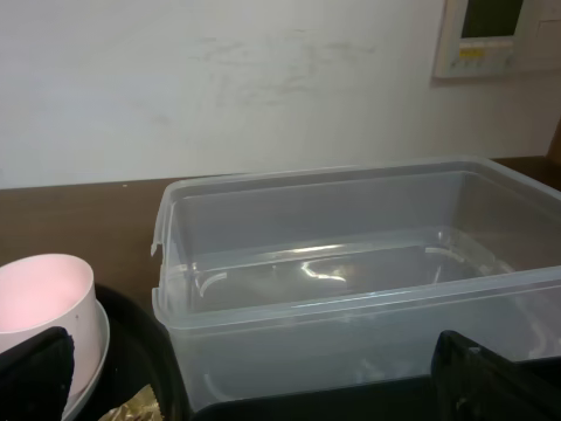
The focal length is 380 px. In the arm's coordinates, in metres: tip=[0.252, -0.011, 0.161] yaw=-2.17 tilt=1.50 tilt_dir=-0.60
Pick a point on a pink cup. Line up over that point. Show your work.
Pink cup: at (34, 296)
Where the gripper would land: below the picture
Offset right in the picture ≈ -0.162 m
Offset up in the picture ≈ 0.143 m
Picture right, in the arm's axes = (cos(yaw), sin(yaw)) = (cos(-2.17), sin(-2.17)) = (-0.564, -0.826)
Picture up, in the arm's axes = (-sin(yaw), cos(yaw)) = (0.826, -0.564)
Move = offset right × picture right + offset up × picture up = -0.162 × (-0.564, -0.826) + 0.143 × (0.826, -0.564) = (0.209, 0.053) m
Goal = tip + move = (0.252, -0.011) + (0.209, 0.053) = (0.461, 0.042) m
Distance to move = √(0.209² + 0.053²) = 0.216 m
Lined up before the move (within 0.02 m)? 0.216 ≥ 0.02, so no
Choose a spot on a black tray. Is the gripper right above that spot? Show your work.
Black tray: at (140, 360)
Where the gripper would land: below the picture
Offset right in the picture ≈ -0.094 m
Offset up in the picture ≈ 0.137 m
Picture right, in the arm's axes = (cos(yaw), sin(yaw)) = (cos(-2.17), sin(-2.17)) = (-0.564, -0.826)
Picture up, in the arm's axes = (-sin(yaw), cos(yaw)) = (0.826, -0.564)
Move = offset right × picture right + offset up × picture up = -0.094 × (-0.564, -0.826) + 0.137 × (0.826, -0.564) = (0.166, 0.000) m
Goal = tip + move = (0.252, -0.011) + (0.166, 0.000) = (0.418, -0.011) m
Distance to move = √(0.166² + 0.000²) = 0.166 m
Lined up (within 0.02 m)? 0.166 ≥ 0.02, so no
